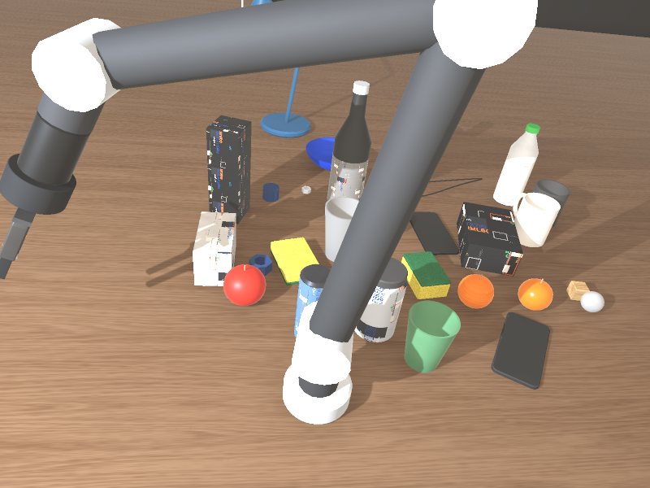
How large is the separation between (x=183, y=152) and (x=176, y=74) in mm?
829

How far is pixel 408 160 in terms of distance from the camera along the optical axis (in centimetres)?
45.7

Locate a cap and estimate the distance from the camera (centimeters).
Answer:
(270, 192), 111.3 centimeters

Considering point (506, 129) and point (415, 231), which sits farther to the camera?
point (506, 129)

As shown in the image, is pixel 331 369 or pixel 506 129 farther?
pixel 506 129

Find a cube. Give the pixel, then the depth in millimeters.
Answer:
(577, 289), 946 millimeters

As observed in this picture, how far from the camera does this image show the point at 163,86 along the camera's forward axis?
1.623 meters

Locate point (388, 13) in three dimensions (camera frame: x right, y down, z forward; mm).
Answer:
(51, -185, 396)

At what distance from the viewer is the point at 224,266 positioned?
859 mm

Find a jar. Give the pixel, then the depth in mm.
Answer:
(384, 304), 760 mm

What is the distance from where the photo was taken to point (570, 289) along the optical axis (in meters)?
0.966

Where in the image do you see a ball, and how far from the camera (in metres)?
(592, 302), 0.916 metres

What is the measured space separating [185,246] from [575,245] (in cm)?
86.0

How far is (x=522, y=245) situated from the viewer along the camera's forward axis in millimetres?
1098

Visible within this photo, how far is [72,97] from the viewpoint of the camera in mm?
503

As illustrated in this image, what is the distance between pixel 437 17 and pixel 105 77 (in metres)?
0.325

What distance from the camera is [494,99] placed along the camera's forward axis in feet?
6.164

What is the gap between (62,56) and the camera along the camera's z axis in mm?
480

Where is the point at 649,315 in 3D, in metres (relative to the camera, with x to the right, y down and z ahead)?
(0.628, 0.138, 0.951)

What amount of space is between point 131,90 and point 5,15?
1011 millimetres

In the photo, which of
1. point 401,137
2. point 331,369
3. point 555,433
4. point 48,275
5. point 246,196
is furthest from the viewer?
point 246,196
